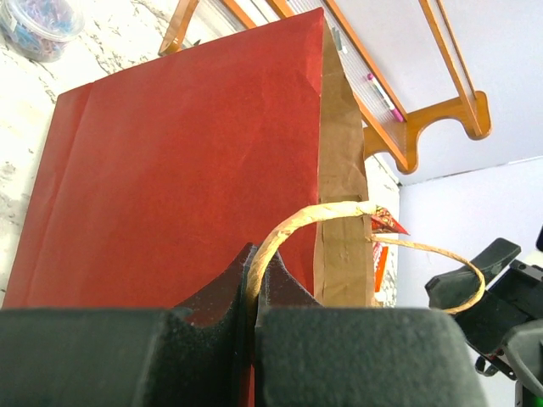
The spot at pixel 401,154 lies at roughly 65.2 centimeters from the camera.
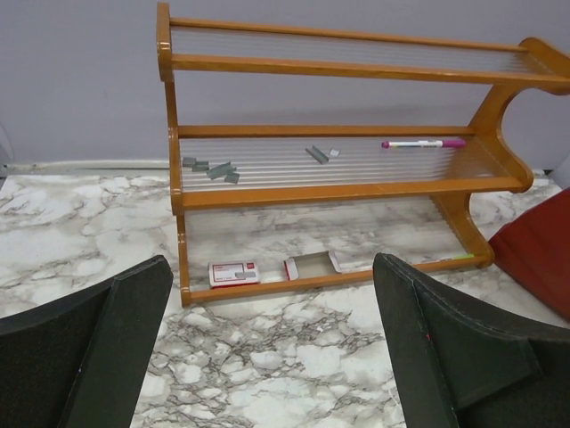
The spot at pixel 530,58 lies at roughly 46.6 centimeters from the camera.
